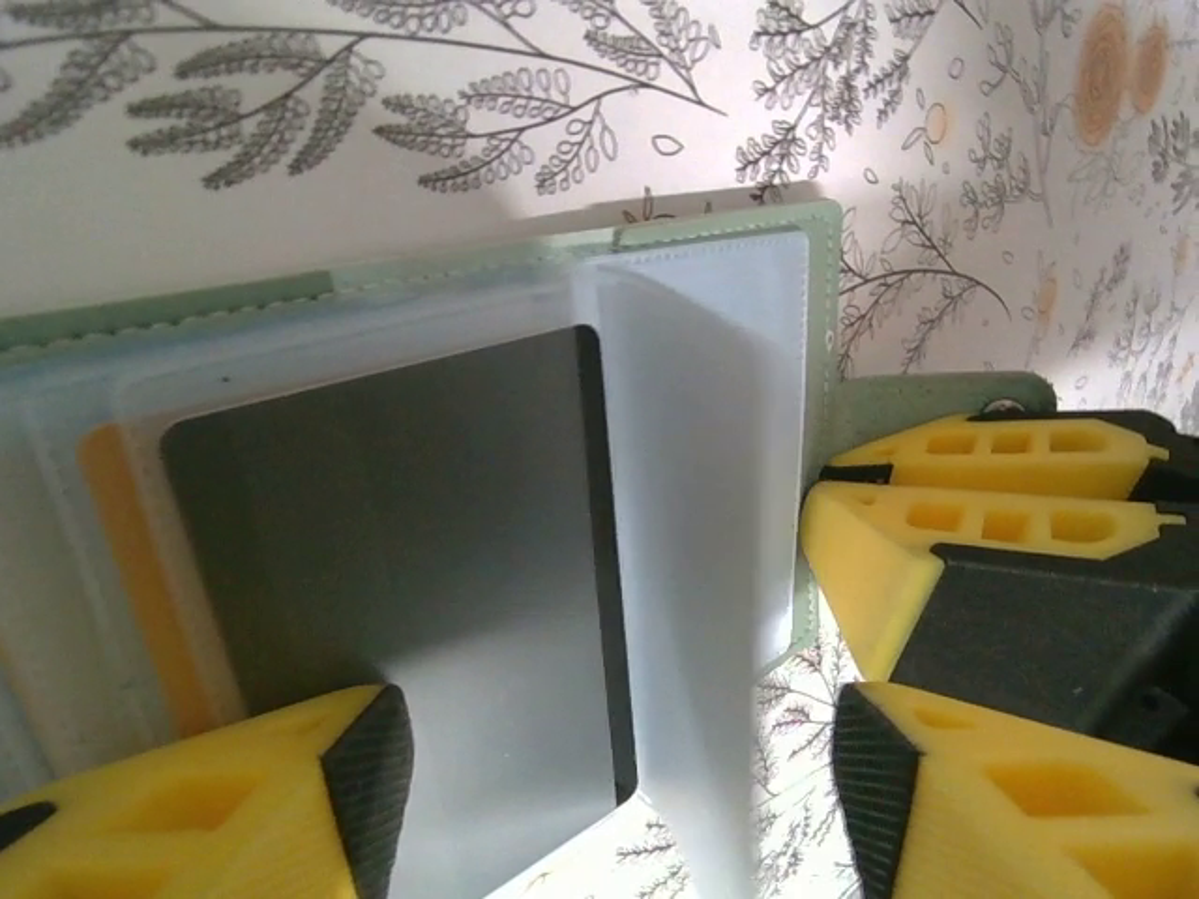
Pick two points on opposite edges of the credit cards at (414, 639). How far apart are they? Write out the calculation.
Real span ≈ 6.3 cm
Edges: (239, 682), (619, 589)
Span in the image = √((619 − 239)² + (682 − 589)²) = 391 px
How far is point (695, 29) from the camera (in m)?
0.118
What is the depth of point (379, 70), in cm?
8.9
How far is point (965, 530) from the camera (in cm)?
13.2
